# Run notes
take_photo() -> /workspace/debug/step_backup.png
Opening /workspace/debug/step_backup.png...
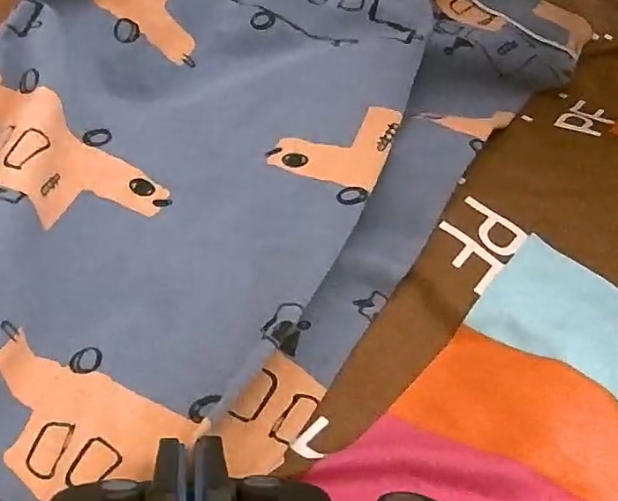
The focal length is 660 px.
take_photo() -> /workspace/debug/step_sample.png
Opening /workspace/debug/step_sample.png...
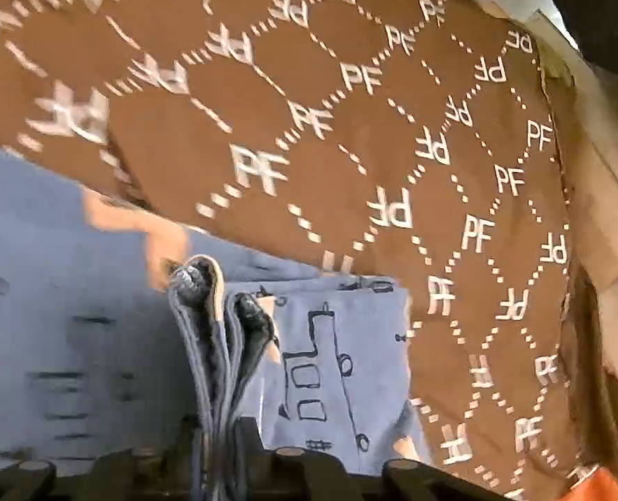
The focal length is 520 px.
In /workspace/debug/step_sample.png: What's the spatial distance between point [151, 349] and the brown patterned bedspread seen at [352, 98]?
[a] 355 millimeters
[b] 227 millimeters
[b] 227 millimeters
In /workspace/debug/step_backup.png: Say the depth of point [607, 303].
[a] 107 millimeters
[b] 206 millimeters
[b] 206 millimeters
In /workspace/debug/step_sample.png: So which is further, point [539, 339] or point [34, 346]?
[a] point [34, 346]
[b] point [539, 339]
[b] point [539, 339]
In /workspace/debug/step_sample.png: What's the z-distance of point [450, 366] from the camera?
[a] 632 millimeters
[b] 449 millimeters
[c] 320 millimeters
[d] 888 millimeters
[c] 320 millimeters
